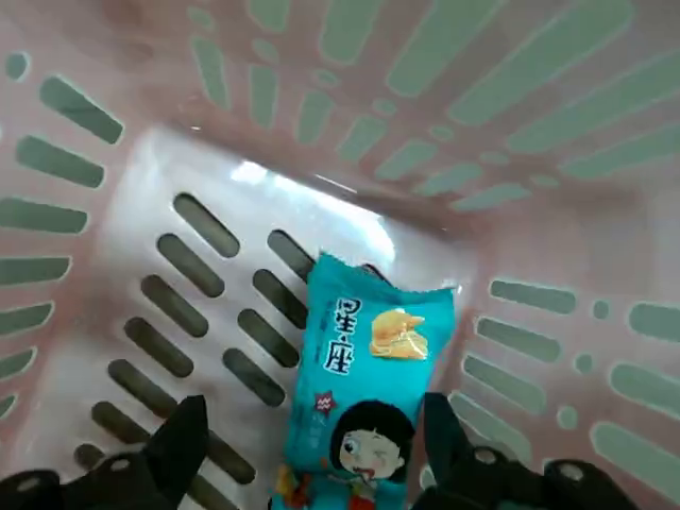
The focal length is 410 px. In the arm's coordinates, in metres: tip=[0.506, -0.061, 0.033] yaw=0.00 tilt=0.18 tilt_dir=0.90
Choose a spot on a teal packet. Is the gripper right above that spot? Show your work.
Teal packet: pixel (367, 398)
Going straight down, the gripper lands at: (319, 400)
Offset right in the image: about 0.018 m
Offset up in the image: about 0.001 m
Image right, in the arm's axes = (cos(yaw), sin(yaw)) = (cos(0.00), sin(0.00)) = (1.000, 0.000)
Image up, in the arm's axes = (-sin(yaw), cos(yaw)) = (0.000, 1.000)
Move = offset right * image right + offset up * image up = 0.018 * (1.000, 0.000) + 0.001 * (0.000, 1.000) = (0.018, 0.001) m
New position = tip + move = (0.506, -0.061) + (0.018, 0.001) = (0.524, -0.060) m
Length of the move = sqrt(0.018^2 + 0.001^2) = 0.018 m
Lined up (within 0.02 m)? 0.018 < 0.02, so yes
